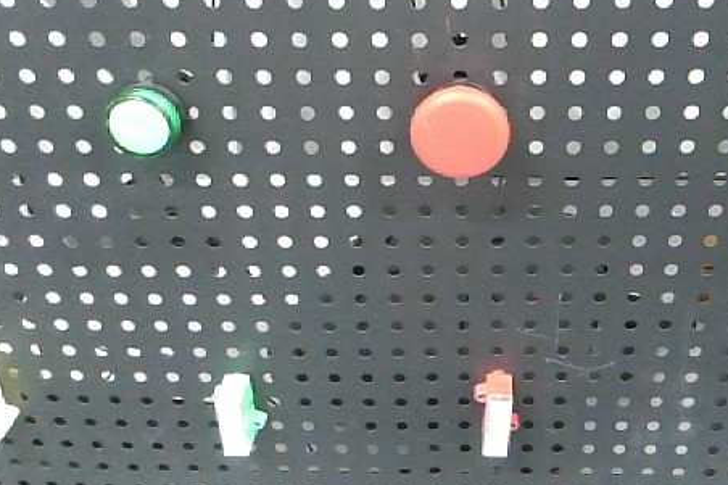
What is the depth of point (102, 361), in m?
0.389
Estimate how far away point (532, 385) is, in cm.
39.2
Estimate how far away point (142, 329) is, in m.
0.380
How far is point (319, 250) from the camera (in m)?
0.355
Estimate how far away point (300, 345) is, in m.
0.379
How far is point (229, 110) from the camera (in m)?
0.324
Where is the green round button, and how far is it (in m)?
(142, 120), 0.316 m
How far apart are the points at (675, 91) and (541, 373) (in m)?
0.156
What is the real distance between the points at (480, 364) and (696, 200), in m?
0.132
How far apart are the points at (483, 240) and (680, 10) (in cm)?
13.0
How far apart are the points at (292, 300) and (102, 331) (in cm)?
9.7
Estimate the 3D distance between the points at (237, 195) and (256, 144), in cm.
2.7
